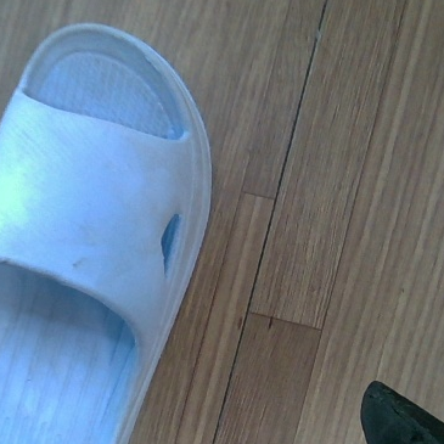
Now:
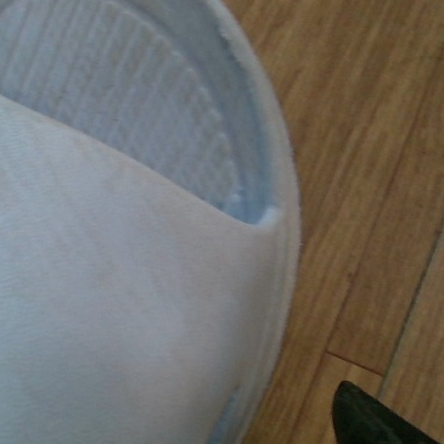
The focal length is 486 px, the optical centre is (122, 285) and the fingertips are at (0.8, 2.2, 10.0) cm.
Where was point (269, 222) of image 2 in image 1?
[184, 137]
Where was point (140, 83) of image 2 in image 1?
[117, 89]
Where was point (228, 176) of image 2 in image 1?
[165, 122]
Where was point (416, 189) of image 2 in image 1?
[279, 100]
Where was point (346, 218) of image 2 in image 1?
[243, 123]
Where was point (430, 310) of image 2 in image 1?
[296, 162]
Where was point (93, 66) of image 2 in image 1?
[94, 86]
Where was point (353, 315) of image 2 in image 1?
[254, 171]
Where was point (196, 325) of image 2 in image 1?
[149, 180]
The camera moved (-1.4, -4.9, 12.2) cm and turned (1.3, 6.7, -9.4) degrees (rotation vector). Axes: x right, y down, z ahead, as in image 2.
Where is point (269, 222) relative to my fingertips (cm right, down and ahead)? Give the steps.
Match in image 1: (184, 137)
Lens distortion: small
Corrected for the turn = (184, 137) rotated by (-1.3, -6.7, 9.4) degrees = (149, 158)
Disparity in x = 149 - 269 = -120 px
Pixels from centre = 149 - 122 = 27 px
Depth = (focal length · move right - pixels from centre · move ahead) / disparity = (486 · (-1.4) - 27 · 12.2) / (-120) = (-680.4 - 329.4) / (-120) = -1009.8 / (-120) = 8.4 cm
Right of the camera = (x - centre x) · depth / focal length = (269 - 122) · 8.4 / 486 = 2.5 cm
Down from the camera = (y - centre y) · depth / focal length = (222 - 285) · 8.4 / 486 = -1.1 cm
From the fingertips = (right, down, depth) - fingertips = (2.5, -1.1, 8.4) - (0.8, 2.2, 10.0) = (1.7, -3.3, -1.6) cm
Would closing now pinch that exact spot? no
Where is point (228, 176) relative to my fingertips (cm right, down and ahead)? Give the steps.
Match in image 1: (165, 122)
Lens distortion: small
Corrected for the turn = (165, 122) rotated by (-1.3, -6.7, 9.4) degrees = (133, 140)
Disparity in x = 133 - 228 = -95 px
Pixels from centre = 133 - 122 = 11 px
Depth = (focal length · move right - pixels from centre · move ahead) / disparity = (486 · (-1.4) - 11 · 12.2) / (-95) = (-680.4 - 134.2) / (-95) = -814.6 / (-95) = 8.6 cm
Right of the camera = (x - centre x) · depth / focal length = (228 - 122) · 8.6 / 486 = 1.9 cm
Down from the camera = (y - centre y) · depth / focal length = (176 - 285) · 8.6 / 486 = -1.9 cm
From the fingertips = (right, down, depth) - fingertips = (1.9, -1.9, 8.6) - (0.8, 2.2, 10.0) = (1.1, -4.1, -1.4) cm
Would closing now pinch that exact spot? no
